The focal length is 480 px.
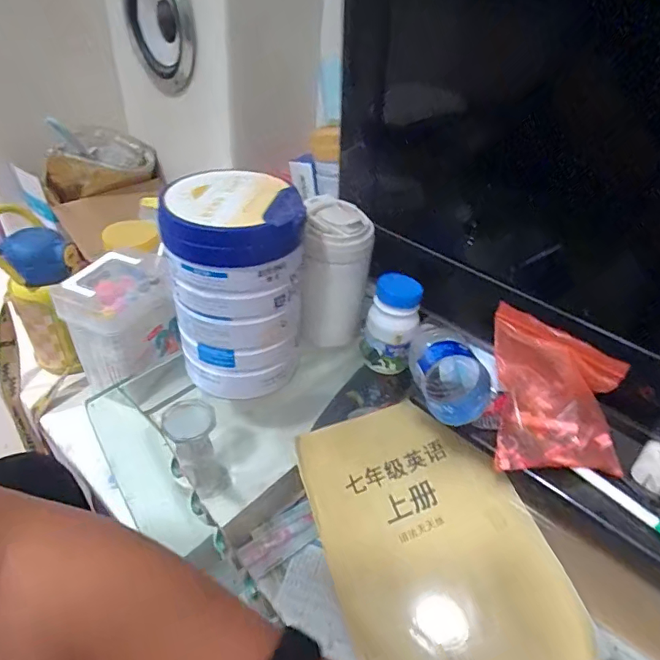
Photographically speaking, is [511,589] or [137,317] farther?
[137,317]

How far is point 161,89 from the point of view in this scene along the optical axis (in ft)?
2.55

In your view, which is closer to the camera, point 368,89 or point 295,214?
point 295,214

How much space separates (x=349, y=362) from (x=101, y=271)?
35.6 cm

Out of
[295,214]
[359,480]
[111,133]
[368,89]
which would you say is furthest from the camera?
[111,133]

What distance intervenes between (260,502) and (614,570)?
0.38m

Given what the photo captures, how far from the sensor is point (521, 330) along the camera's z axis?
0.46m

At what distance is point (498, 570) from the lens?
0.48 metres

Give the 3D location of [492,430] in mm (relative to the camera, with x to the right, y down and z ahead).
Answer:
(152, 94, 453)

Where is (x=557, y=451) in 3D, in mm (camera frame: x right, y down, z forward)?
(201, 108, 429)

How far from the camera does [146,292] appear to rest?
1.869ft

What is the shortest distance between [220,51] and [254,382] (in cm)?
55.2

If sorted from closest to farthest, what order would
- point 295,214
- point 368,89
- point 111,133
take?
point 295,214 → point 368,89 → point 111,133

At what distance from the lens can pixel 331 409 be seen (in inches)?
23.36

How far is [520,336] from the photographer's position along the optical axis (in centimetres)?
45.6

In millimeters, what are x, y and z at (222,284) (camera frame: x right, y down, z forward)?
(-91, -38, 411)

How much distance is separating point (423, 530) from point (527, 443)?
0.524ft

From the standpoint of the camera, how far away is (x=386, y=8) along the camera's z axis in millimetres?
414

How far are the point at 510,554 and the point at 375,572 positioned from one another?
136mm

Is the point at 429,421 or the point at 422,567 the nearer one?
the point at 422,567

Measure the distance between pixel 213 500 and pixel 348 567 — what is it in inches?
6.32

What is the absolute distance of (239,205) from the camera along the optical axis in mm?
421

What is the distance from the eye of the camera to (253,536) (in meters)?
0.55
